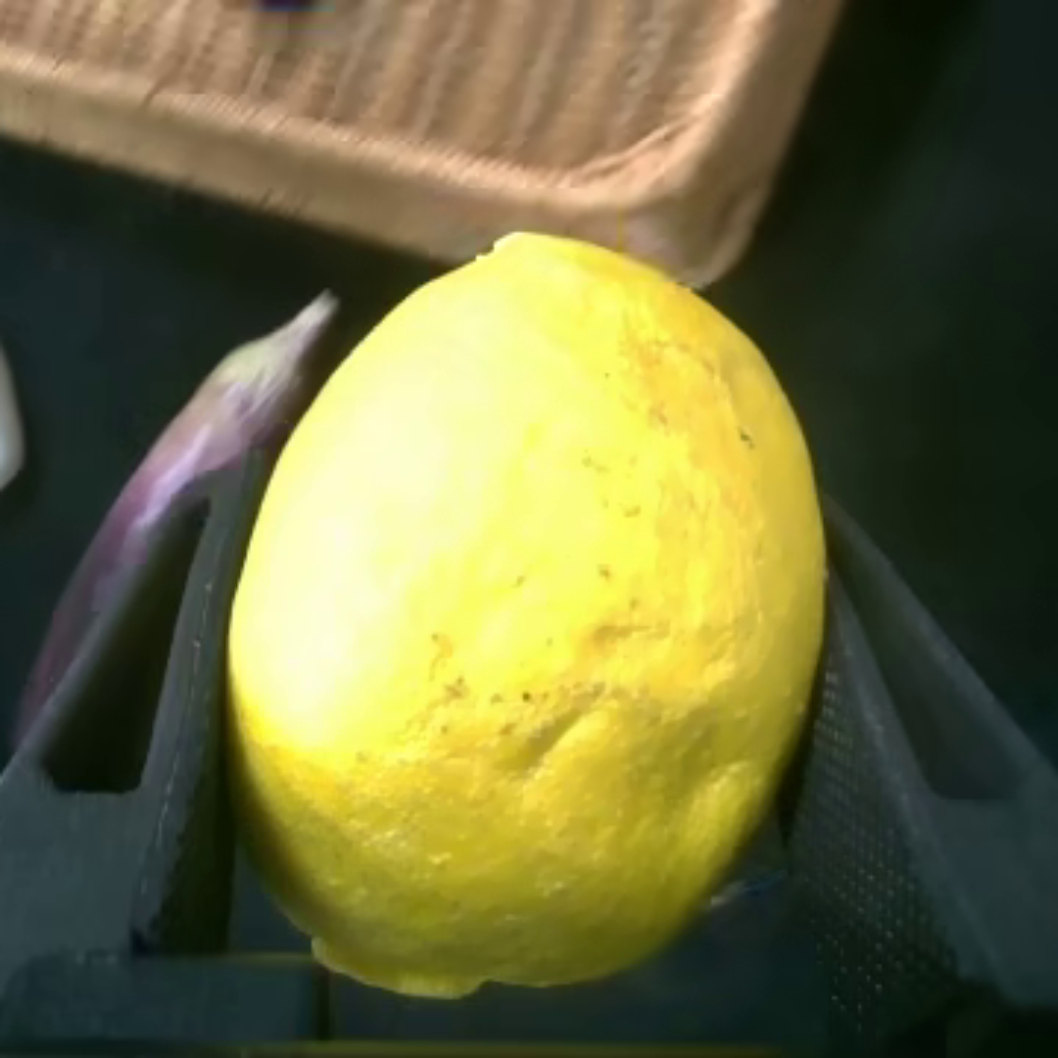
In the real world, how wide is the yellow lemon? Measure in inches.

~2.5 inches.

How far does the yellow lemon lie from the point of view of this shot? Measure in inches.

~3.6 inches.

